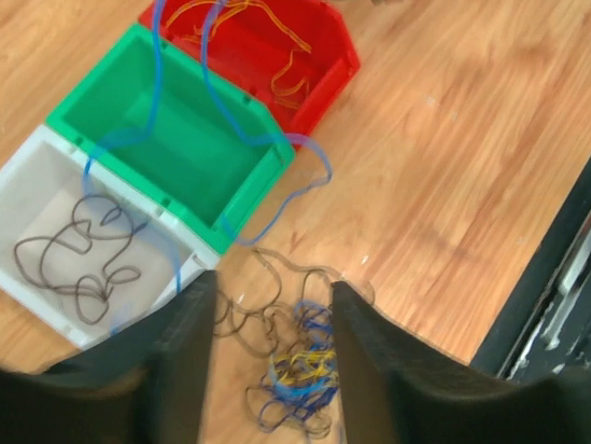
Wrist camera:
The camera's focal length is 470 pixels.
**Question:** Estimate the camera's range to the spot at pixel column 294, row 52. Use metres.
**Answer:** 0.486

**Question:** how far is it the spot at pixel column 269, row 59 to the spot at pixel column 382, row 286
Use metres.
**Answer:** 0.261

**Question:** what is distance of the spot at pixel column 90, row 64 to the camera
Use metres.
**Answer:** 0.473

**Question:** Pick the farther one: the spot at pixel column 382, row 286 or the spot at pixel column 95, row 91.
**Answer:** spot at pixel column 382, row 286

